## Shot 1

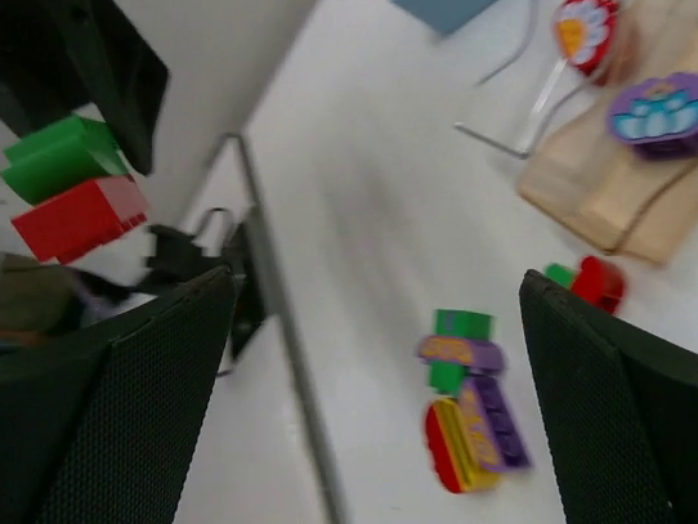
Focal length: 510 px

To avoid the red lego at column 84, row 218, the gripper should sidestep right.
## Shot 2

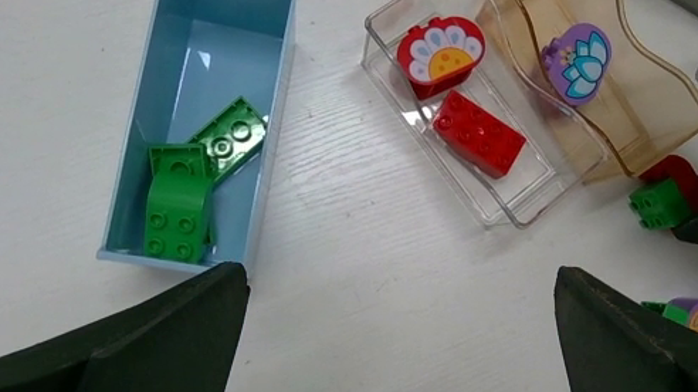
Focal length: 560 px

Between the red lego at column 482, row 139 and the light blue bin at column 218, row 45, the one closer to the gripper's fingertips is the red lego.
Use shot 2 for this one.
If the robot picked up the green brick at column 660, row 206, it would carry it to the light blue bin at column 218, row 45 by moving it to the left in the frame.
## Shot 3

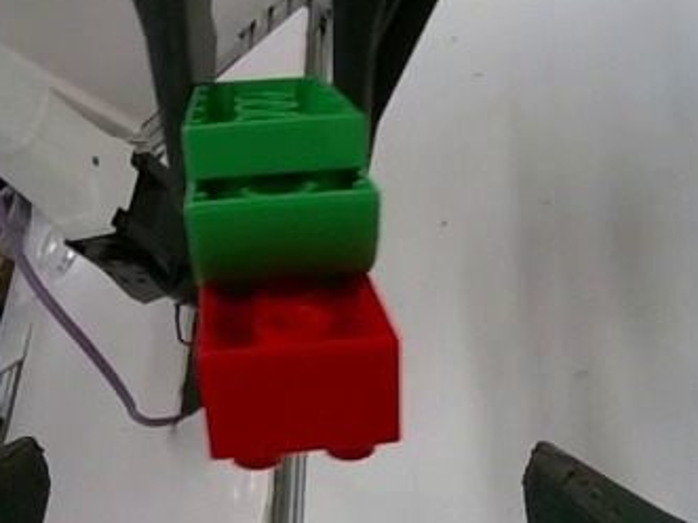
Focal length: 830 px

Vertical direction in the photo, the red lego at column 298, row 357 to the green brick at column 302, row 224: up.
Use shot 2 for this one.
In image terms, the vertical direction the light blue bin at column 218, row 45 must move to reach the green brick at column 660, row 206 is down.
